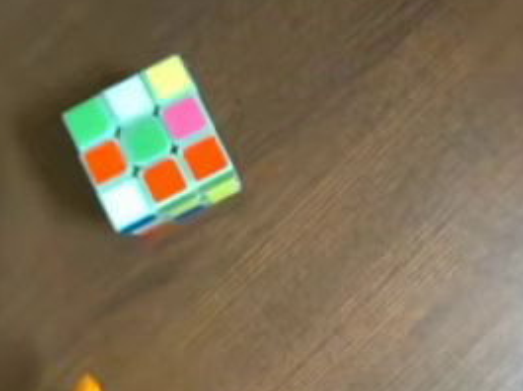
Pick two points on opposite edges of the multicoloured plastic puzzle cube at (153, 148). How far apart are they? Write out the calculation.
True size ≈ 5.5 cm
Edges: (89, 179), (209, 123)
Size in the image = sqrt((209 - 89)^2 + (179 - 123)^2) = 132 px
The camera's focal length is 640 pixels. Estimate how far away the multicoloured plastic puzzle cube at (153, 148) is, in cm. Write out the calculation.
Depth = focal length * true size / size in the image = 640 * 5.5 / 132 = 26.7 cm
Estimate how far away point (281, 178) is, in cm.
31.8
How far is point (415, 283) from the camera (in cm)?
30.5
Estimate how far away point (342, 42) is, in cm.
32.4
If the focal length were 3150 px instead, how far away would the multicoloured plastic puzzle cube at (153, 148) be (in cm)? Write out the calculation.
Depth = focal length * true size / size in the image = 3150 * 5.5 / 132 = 131.2 cm
